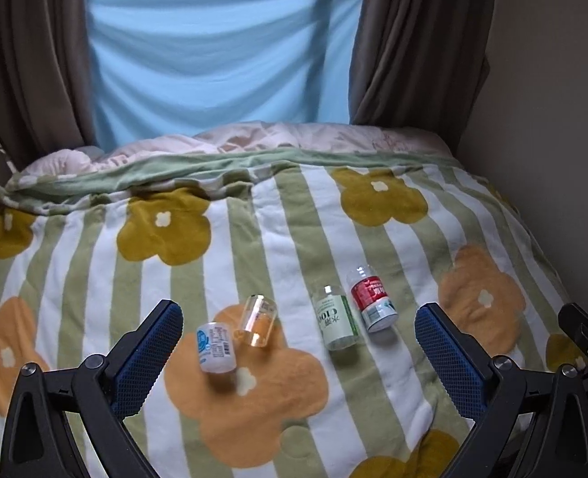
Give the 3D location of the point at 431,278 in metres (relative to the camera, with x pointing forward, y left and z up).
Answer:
(0.575, -0.311, -0.091)

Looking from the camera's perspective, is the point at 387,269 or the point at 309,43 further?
the point at 309,43

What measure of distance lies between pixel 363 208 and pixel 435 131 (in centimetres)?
77.6

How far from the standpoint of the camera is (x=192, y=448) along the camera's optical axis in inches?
12.95

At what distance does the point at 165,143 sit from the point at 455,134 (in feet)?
3.999

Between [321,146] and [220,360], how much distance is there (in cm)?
70.9

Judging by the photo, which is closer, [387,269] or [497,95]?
[387,269]

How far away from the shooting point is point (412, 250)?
0.601 metres

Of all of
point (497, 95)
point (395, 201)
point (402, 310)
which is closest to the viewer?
point (402, 310)

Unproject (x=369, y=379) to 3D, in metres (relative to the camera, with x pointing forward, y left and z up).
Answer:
(0.433, -0.131, -0.249)

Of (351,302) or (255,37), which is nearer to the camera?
(351,302)

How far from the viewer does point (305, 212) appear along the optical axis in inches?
25.73

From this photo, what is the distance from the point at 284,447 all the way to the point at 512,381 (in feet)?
1.389

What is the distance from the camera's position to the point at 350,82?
3.209ft

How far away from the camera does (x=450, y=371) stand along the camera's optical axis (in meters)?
0.079

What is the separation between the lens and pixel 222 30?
75.5 cm

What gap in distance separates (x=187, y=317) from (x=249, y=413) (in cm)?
21.4

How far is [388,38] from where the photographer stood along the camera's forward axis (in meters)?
0.739

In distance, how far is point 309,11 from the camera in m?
0.776

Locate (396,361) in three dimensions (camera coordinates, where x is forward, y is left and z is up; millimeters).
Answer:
(455, -188, -228)

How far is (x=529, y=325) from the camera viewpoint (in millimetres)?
477

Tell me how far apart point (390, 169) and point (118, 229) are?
79.4 centimetres

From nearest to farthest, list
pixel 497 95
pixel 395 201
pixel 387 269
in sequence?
pixel 387 269
pixel 395 201
pixel 497 95
